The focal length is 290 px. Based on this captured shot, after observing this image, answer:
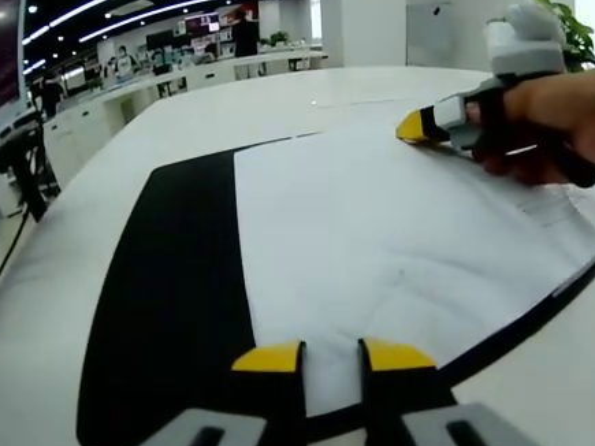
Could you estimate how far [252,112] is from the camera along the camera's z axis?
0.493 meters

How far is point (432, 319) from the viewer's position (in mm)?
121

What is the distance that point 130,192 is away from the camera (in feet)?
0.950

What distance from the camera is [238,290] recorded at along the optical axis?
0.160 meters

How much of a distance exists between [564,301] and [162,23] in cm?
755.8

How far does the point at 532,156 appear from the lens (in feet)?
0.575

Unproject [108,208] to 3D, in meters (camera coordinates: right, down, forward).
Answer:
(-0.208, -0.013, 0.266)

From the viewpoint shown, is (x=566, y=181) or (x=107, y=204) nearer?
(x=566, y=181)

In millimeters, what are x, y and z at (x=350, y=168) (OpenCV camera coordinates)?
(48, -49, 255)

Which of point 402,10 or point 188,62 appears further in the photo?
point 188,62

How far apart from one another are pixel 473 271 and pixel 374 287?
2.29 inches

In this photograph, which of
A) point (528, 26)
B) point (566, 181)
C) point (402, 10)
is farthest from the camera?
point (402, 10)

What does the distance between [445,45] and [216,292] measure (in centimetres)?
348.3

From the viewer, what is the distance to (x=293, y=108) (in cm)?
48.4

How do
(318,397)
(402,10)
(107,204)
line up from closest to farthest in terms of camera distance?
(318,397) → (107,204) → (402,10)

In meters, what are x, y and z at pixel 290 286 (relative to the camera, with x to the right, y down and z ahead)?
(-0.004, 0.035, 0.156)

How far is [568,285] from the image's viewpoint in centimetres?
11.6

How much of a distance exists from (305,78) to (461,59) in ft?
8.880

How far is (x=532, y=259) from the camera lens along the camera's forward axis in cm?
13.0

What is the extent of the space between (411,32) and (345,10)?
50.66 inches

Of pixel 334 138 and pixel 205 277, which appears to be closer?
pixel 205 277

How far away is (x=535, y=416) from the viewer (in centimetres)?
7.0

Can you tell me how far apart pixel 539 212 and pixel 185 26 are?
5.311m
